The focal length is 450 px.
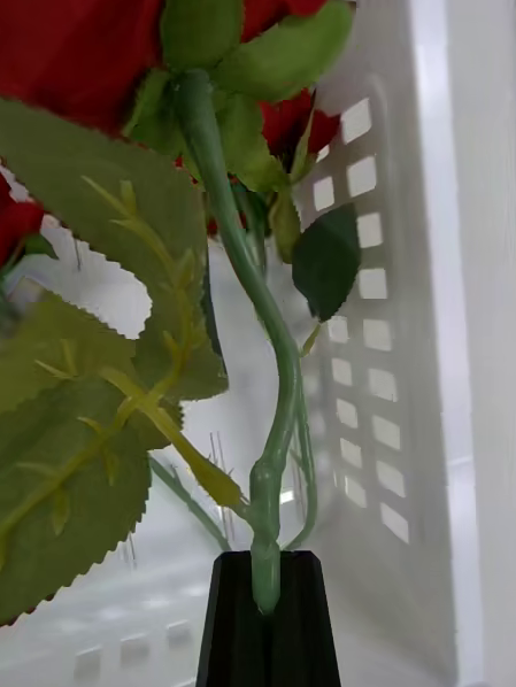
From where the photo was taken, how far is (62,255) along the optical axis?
243 millimetres

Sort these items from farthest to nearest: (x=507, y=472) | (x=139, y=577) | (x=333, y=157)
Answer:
(x=507, y=472) → (x=139, y=577) → (x=333, y=157)

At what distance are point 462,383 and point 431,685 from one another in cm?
15.3

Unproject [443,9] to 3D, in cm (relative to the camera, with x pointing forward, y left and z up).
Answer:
(16.9, -7.0, 12.7)

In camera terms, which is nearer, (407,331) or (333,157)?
(407,331)

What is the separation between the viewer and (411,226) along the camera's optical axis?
7.41 inches

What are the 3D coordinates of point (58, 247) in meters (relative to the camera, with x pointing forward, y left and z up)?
(0.242, 0.108, 0.052)

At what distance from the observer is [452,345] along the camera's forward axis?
18.9 centimetres

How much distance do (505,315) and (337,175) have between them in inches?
7.23

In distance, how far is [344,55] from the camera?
0.681 ft

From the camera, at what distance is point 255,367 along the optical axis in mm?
279

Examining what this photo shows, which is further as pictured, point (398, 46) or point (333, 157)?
point (333, 157)

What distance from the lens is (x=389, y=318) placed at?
0.708ft

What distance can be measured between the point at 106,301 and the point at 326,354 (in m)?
0.134

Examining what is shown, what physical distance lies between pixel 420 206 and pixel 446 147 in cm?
2.4

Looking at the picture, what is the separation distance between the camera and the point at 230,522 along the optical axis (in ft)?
0.941

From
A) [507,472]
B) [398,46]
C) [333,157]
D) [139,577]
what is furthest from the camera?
[507,472]

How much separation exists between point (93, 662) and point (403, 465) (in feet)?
0.677

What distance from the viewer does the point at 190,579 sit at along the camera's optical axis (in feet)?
0.932

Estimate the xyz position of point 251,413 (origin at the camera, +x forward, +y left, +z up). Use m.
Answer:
(0.282, 0.004, -0.043)

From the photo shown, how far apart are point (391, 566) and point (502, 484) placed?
0.487 ft

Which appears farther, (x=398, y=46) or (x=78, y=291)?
(x=78, y=291)

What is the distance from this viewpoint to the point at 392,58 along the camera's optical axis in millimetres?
179
